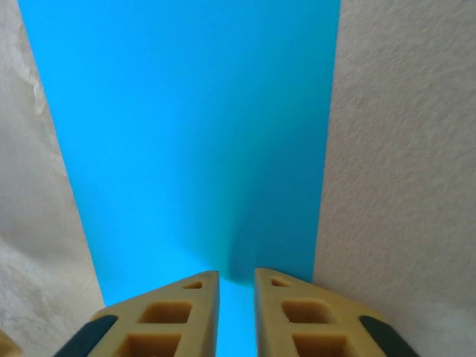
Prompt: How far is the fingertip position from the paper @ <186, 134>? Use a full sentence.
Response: The straight-line distance between the gripper tips and the paper @ <186, 134> is 49 millimetres.

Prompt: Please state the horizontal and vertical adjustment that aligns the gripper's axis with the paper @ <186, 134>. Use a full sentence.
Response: To center the paper @ <186, 134> on the tool axis, the gripper moves 15 millimetres to the left and 45 millimetres up.

